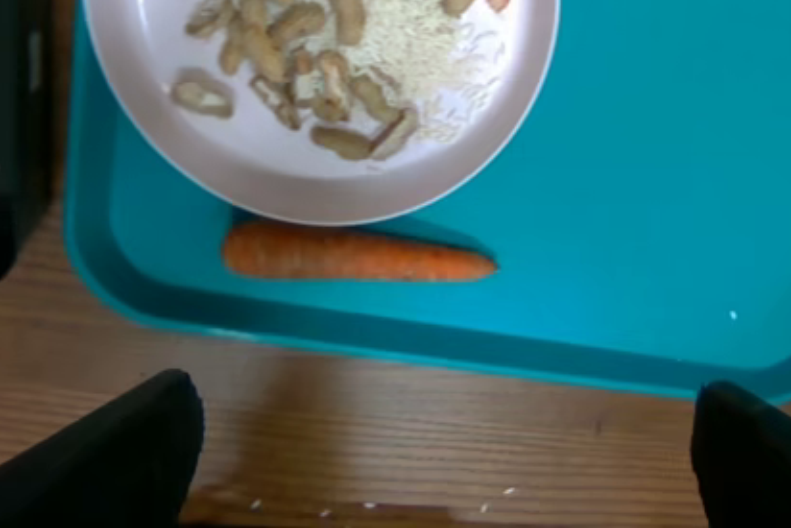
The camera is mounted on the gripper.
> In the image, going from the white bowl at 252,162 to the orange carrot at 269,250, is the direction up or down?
down
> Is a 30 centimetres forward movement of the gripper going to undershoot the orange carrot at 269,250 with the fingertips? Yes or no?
no
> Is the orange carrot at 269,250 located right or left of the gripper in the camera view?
left
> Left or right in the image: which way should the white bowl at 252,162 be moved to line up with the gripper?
right
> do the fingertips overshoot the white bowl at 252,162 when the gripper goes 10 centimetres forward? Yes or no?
no
